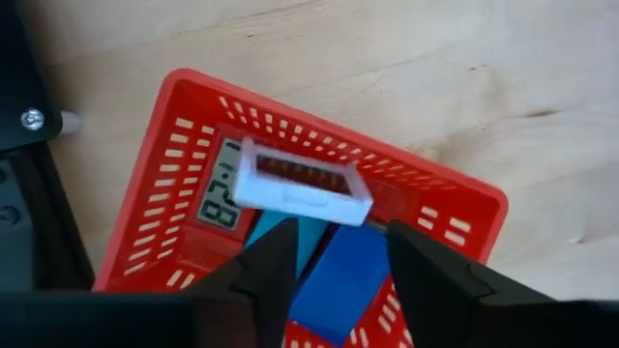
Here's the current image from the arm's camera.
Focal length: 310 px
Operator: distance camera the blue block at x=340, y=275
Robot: Roughly 15.8 centimeters.
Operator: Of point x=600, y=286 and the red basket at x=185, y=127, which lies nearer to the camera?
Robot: The red basket at x=185, y=127 is in front.
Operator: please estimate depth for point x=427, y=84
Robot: 18.8 centimeters or so.
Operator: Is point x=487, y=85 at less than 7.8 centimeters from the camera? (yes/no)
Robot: No
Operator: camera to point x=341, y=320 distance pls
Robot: 16.1 centimeters.
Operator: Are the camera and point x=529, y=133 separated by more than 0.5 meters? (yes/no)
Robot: No
